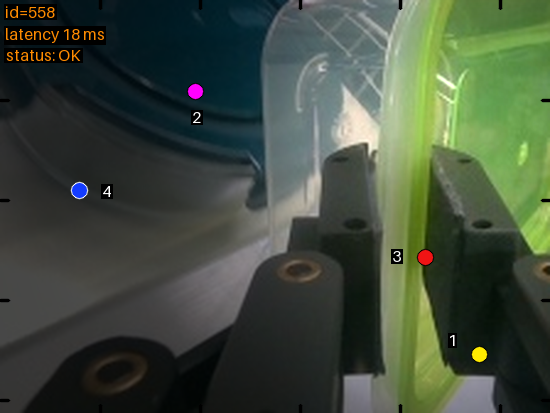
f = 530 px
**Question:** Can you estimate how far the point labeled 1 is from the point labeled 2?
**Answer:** The distance is about 151 millimeters.

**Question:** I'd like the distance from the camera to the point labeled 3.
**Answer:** About 100 millimeters.

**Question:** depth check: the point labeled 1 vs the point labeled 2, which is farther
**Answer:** Farther: the point labeled 2

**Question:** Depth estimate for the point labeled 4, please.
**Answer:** Looks like 230 millimeters.

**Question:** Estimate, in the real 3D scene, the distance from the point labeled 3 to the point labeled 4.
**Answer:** My estimate is 169 millimeters.

